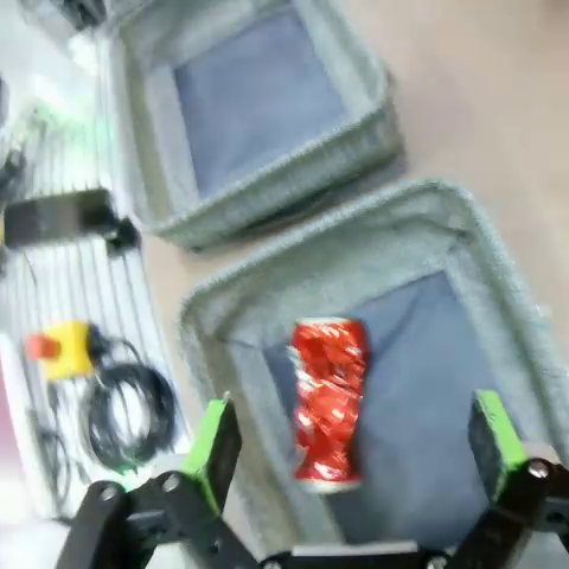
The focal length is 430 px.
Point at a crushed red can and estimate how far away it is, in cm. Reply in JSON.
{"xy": [330, 346], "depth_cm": 29.1}
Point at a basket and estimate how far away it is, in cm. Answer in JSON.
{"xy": [253, 106], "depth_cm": 40.3}
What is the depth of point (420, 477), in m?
0.302
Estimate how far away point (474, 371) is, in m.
0.309
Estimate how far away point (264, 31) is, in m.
0.420
